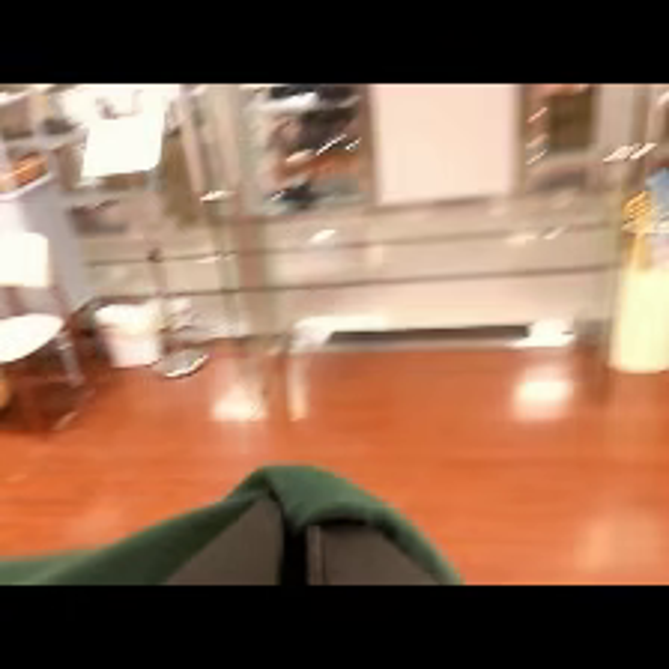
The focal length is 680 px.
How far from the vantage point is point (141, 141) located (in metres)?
3.549

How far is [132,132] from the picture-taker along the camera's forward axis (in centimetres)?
353.6

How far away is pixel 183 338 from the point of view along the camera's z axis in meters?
4.375
